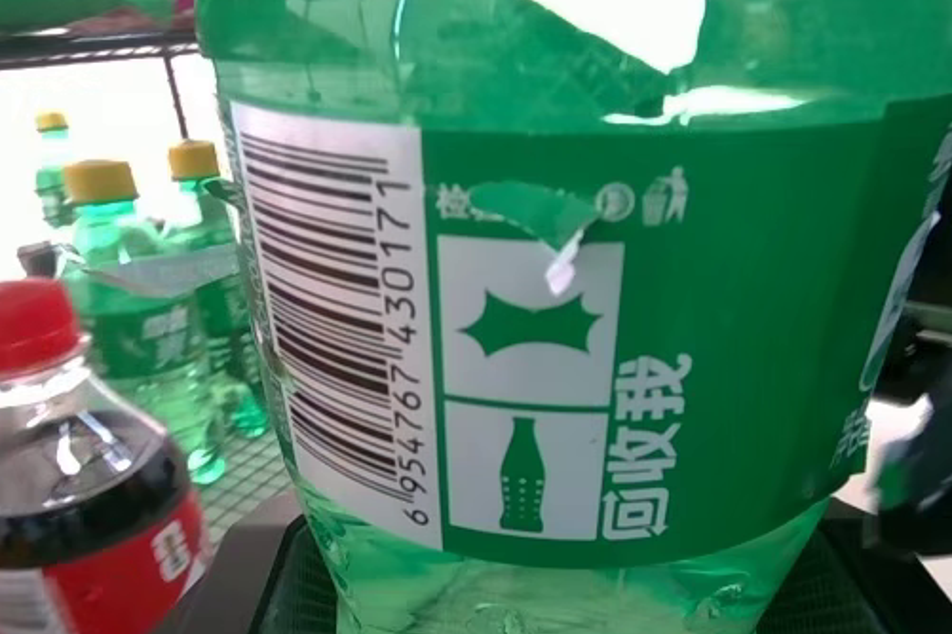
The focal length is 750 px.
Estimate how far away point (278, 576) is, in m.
0.072
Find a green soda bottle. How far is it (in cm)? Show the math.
Position in the image: (198, 228)
Endpoints: (179, 142), (245, 435)
Span in the image = √((245 − 179)² + (435 − 142)²) = 300 px
True span ≈ 15.9 cm
Distance = focal length × true span ÷ span in the image = 750 × 15.9 ÷ 300 = 39.8 cm
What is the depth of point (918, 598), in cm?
6.6
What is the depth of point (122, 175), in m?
0.331
